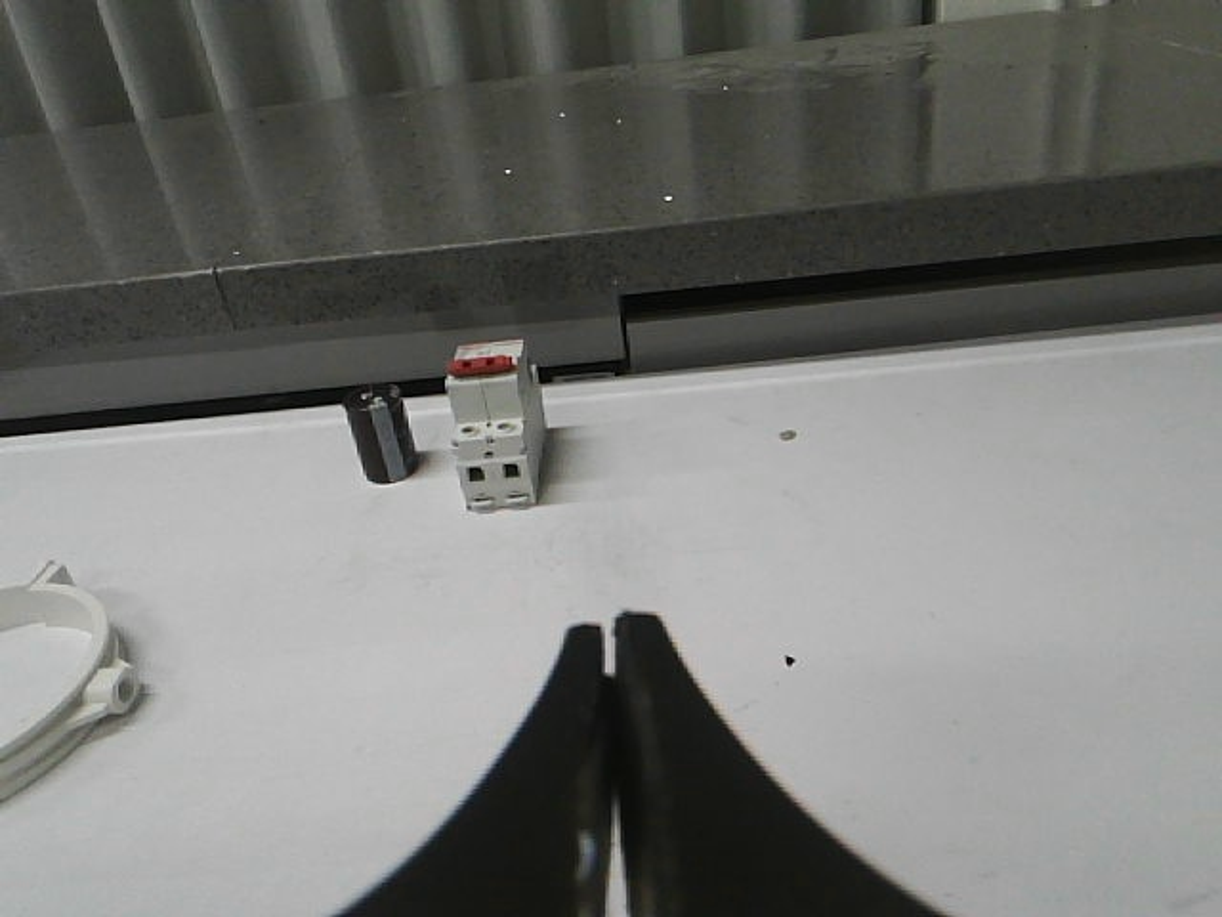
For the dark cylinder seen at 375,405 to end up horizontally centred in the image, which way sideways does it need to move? right
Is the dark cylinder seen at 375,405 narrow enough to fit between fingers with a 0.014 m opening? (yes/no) no
